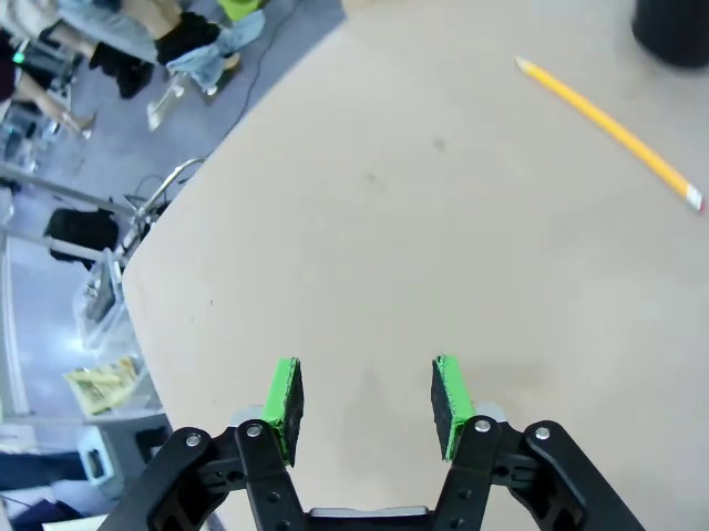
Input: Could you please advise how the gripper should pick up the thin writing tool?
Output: Gently, across the middle of its shaft
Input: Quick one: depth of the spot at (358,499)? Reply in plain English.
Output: Depth: 0.268 m.
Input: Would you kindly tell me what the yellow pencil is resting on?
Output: A pale tabletop
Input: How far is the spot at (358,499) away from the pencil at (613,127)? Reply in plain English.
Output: Estimated: 0.324 m.
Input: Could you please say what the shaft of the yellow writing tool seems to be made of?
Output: It seems to be made of painted wood.
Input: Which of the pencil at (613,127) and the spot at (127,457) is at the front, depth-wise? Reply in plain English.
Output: The pencil at (613,127) is closer to the camera.
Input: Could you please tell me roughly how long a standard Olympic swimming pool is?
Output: A standard Olympic swimming pool is 50 metres long.
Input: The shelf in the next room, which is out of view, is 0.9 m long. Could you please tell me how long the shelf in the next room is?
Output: 0.9 m
